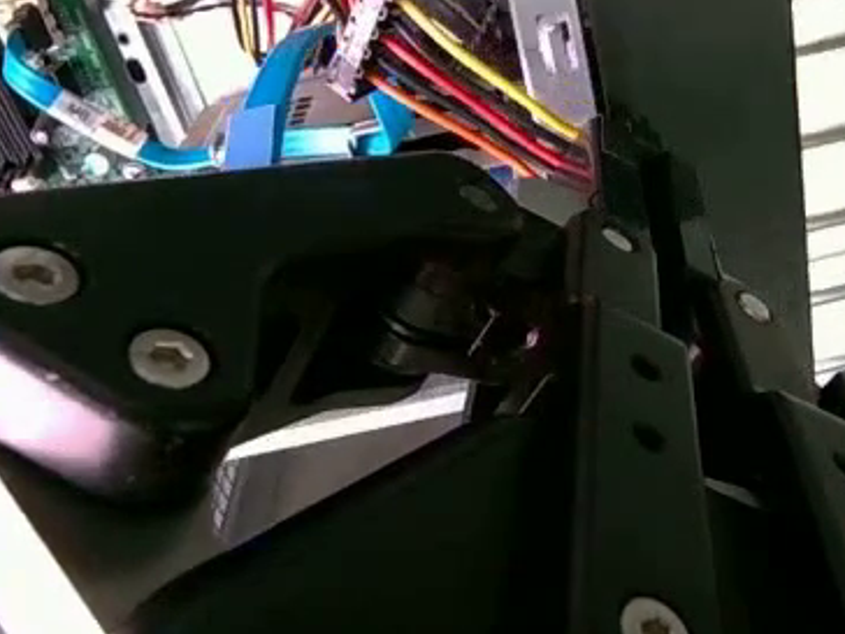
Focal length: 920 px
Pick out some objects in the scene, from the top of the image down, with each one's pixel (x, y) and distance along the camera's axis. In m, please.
1. blue flat cable: [47, 96], 0.266 m
2. blue flat cable: [395, 119], 0.236 m

